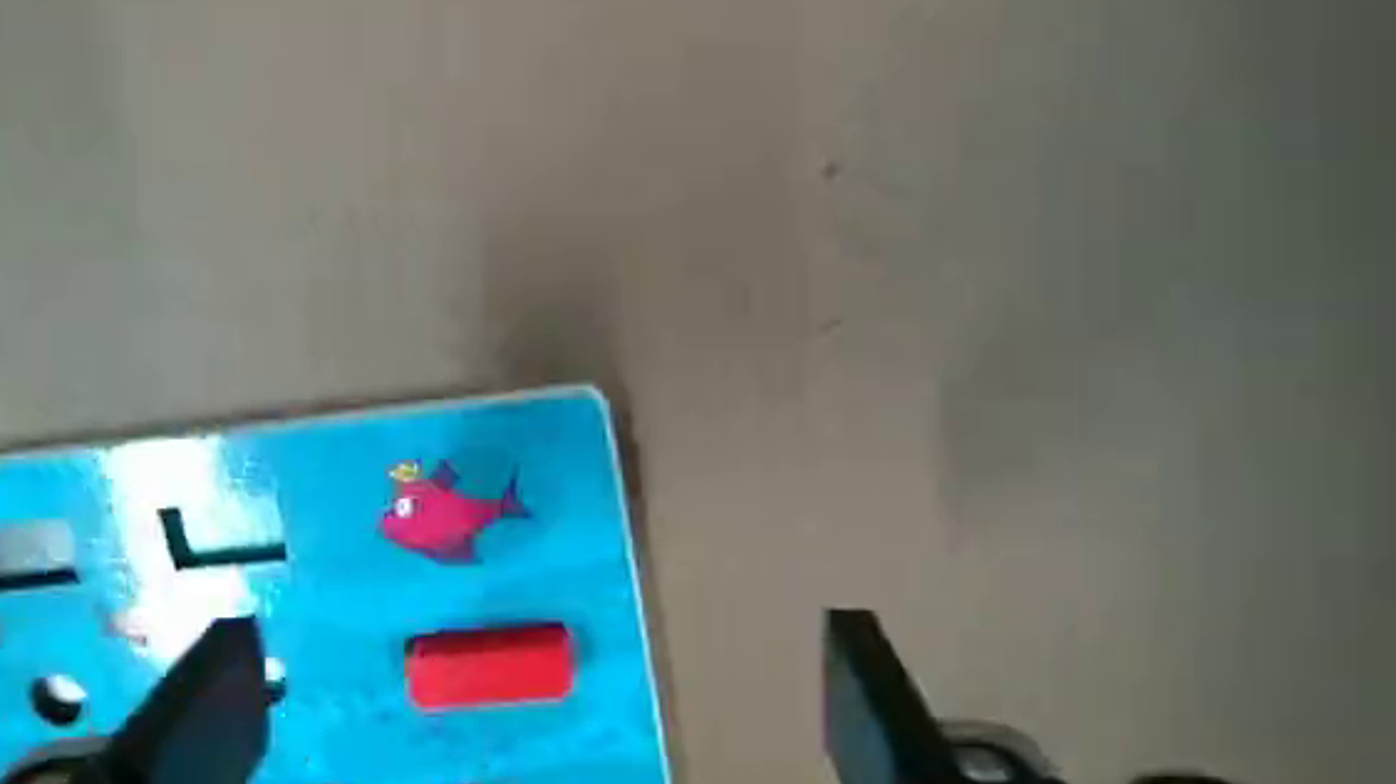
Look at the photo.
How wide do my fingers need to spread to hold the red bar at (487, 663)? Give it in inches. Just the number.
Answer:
0.6
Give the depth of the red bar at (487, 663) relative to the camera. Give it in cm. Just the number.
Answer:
18.5
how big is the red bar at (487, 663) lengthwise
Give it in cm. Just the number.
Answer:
3.3
